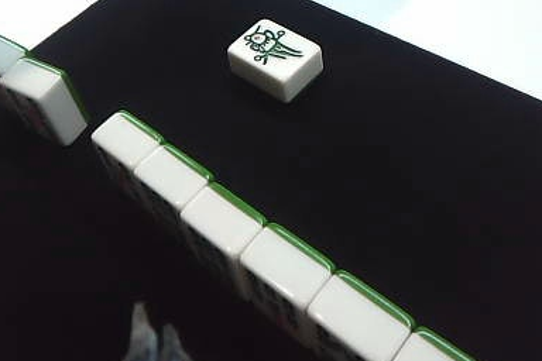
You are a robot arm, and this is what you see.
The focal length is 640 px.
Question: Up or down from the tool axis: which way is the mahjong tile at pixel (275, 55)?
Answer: Down.

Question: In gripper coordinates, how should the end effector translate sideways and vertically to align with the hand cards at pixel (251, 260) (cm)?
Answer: Right by 2.0 cm, then down by 10.4 cm.

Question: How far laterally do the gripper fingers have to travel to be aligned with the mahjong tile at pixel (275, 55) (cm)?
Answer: Right by 3.6 cm.

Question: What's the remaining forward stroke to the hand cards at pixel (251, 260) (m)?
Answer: 0.114 m.

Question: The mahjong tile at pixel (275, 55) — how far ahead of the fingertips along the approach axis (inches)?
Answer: 9.7 in.

